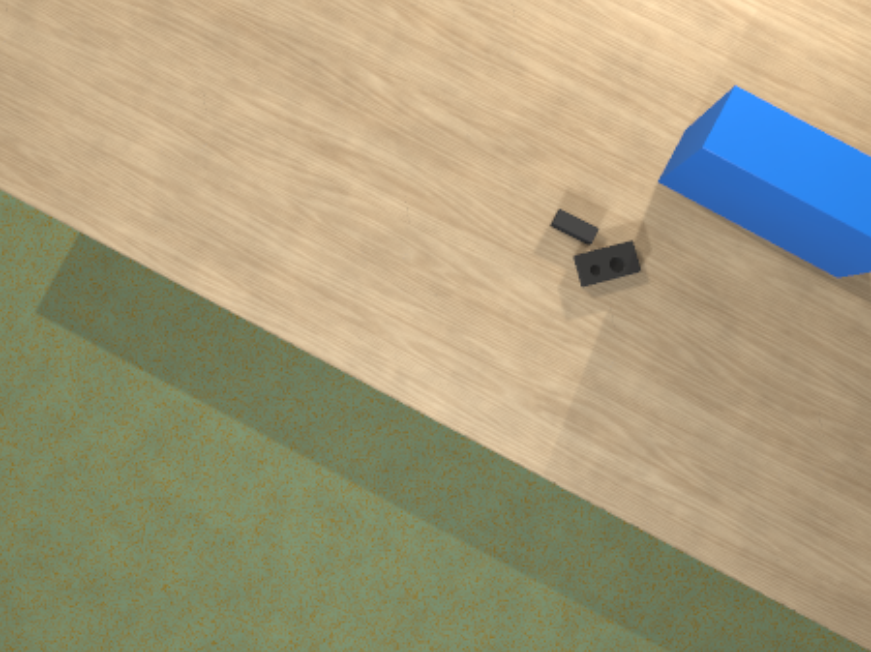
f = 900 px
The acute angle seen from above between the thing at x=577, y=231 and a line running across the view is 27 deg.
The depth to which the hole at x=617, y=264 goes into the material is 0.011m.
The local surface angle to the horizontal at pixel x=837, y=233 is 90 deg.
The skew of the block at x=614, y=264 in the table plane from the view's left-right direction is 15 deg.
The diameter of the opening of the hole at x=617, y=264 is 0.019m.
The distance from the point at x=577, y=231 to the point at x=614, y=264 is 0.058m.
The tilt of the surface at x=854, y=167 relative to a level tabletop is 0 deg.
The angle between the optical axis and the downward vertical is 1 deg.
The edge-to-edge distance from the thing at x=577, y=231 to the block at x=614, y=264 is 0.008m.
